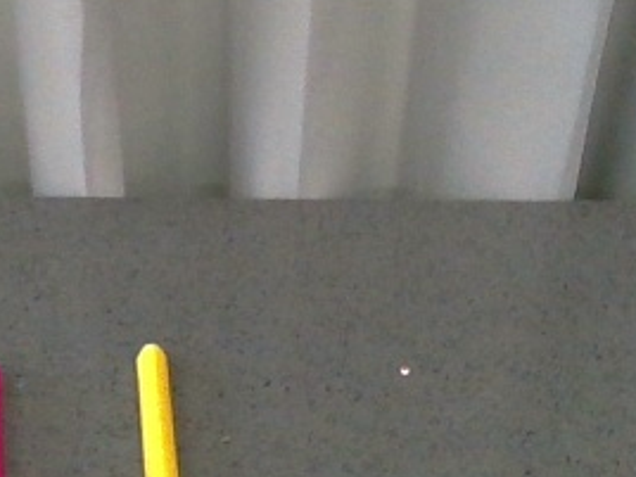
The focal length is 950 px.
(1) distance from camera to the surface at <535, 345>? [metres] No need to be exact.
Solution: 0.55 metres
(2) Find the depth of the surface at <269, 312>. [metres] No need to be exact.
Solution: 0.56 metres
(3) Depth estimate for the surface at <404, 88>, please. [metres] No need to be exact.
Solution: 0.67 metres
